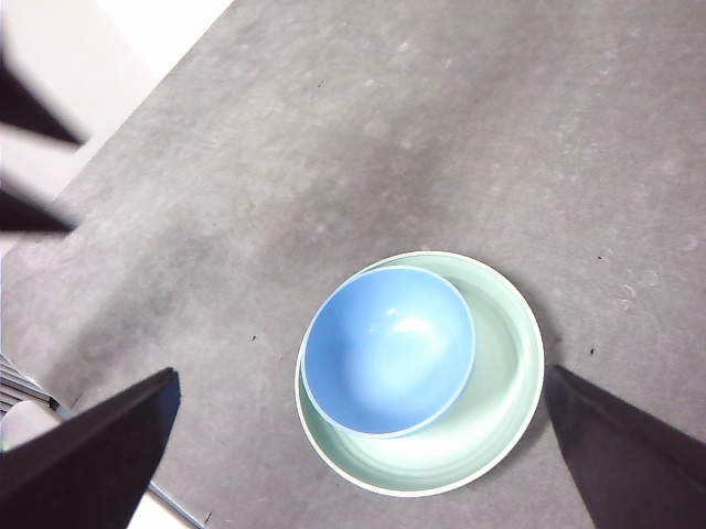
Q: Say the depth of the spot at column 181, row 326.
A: 527 mm
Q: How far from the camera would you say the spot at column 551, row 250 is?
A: 426 mm
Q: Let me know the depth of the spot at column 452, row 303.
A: 390 mm
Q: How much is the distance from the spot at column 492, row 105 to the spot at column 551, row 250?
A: 201 mm
